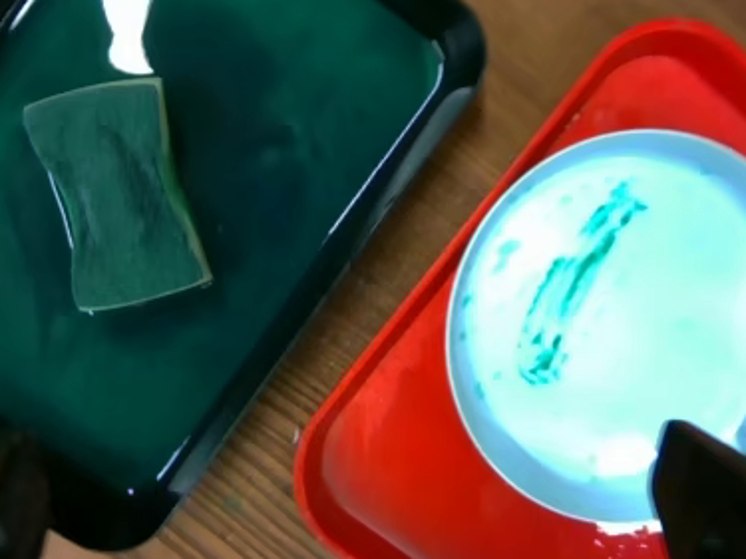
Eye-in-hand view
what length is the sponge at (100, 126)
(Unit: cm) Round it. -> 9 centimetres.
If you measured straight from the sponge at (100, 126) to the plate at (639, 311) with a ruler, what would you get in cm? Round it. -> 26 centimetres.
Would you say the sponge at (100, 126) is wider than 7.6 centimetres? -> No.
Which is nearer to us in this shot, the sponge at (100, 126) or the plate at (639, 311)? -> The sponge.
